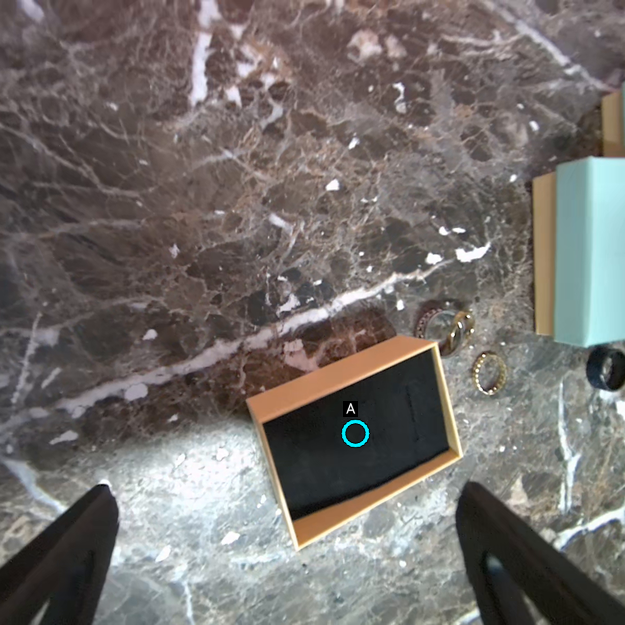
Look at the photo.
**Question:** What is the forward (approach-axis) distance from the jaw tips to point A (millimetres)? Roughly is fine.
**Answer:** 38 mm

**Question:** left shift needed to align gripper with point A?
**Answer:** No

